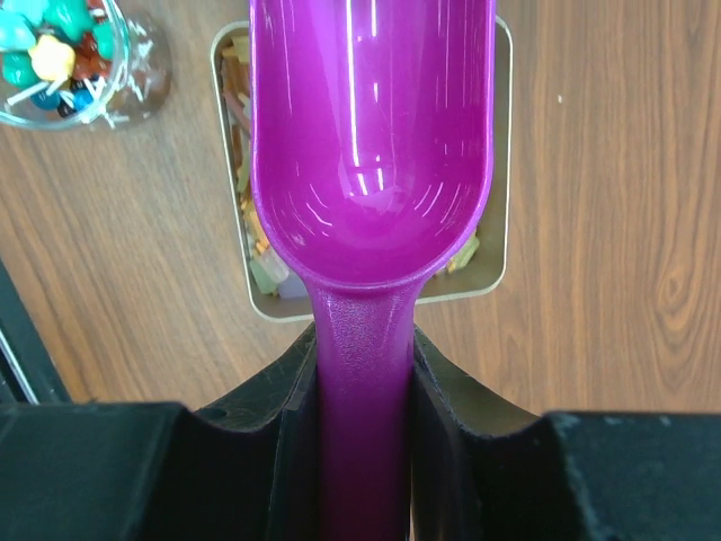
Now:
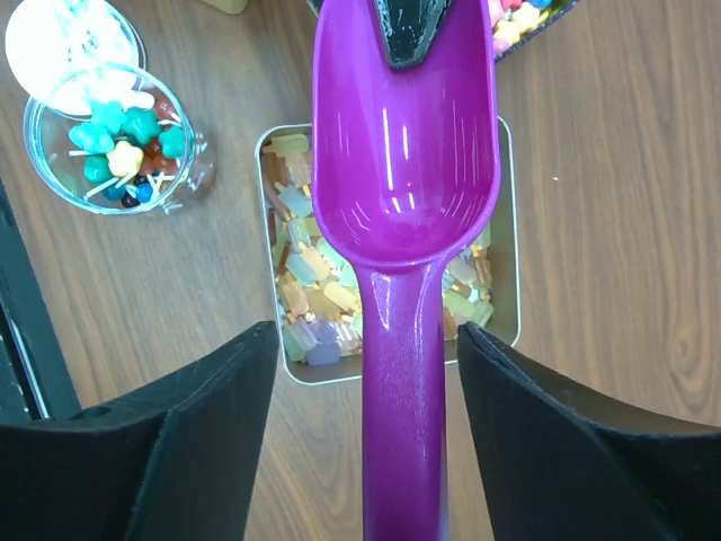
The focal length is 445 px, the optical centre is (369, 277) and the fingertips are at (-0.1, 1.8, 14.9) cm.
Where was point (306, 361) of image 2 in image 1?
[278, 293]
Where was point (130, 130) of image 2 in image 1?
[55, 21]
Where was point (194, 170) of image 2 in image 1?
[140, 75]
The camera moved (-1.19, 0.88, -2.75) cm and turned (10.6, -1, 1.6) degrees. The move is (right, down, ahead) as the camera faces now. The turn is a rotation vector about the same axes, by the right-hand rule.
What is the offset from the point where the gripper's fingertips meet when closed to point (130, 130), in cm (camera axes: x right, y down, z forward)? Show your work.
Match in image 1: (55, 21)
Lens distortion: small
Corrected for the turn = (55, 21) rotated by (-10.6, 1, -1.6) degrees = (85, 131)
Shift in x = 85 - 130 = -45 px
Pixels from centre = 85 - 369 = -284 px
Depth = (focal length * move right - pixels from centre * move ahead) / shift = (445 * (-1.19) - (-284) * (-2.75)) / (-45) = (-529.55 - 781) / (-45) = -1310.55 / (-45) = 29.1 cm
Right of the camera ≈ -15.9 cm
Down from the camera ≈ -9.8 cm
From the fingertips = (right, down, depth) - fingertips = (-15.9, -9.8, 29.1) - (-0.1, 1.8, 14.9) = (-15.8, -11.6, 14.2) cm
Between the fingers? no
